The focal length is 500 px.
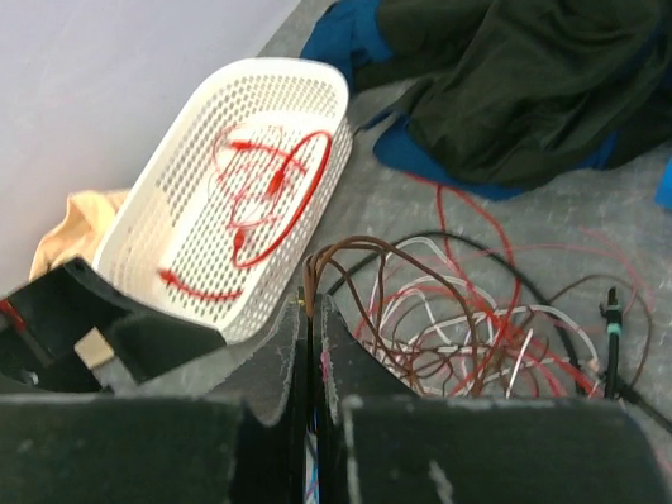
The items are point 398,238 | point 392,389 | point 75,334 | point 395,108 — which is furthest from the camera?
point 398,238

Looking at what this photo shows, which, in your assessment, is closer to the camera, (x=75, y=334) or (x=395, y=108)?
(x=75, y=334)

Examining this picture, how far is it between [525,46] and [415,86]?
14.8 centimetres

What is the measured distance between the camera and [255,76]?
63.6cm

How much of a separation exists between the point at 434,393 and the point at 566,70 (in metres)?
0.289

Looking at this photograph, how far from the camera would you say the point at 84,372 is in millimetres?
317

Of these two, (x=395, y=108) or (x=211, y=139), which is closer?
(x=395, y=108)

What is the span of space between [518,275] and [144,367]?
1.086ft

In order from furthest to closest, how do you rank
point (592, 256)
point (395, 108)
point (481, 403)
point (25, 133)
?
point (25, 133) > point (395, 108) > point (592, 256) > point (481, 403)

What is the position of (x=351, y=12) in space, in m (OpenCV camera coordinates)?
(0.018, -0.282, 0.571)

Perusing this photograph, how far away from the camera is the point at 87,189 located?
0.732 meters

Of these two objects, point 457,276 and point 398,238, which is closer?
point 457,276

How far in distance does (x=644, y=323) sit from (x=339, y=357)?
0.408 meters

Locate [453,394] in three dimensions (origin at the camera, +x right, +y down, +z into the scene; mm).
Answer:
(104, 126, 445)

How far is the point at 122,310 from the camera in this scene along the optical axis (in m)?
0.325

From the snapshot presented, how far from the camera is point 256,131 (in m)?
0.677

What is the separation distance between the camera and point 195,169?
663mm

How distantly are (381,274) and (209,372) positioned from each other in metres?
0.222

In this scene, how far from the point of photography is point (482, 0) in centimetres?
45.8

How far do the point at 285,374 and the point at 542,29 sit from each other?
408 millimetres

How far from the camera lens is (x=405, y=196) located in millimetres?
553

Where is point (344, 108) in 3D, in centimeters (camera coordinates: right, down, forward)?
(0.9, -15.4, 52.5)

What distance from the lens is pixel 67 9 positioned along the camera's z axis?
60.8 centimetres
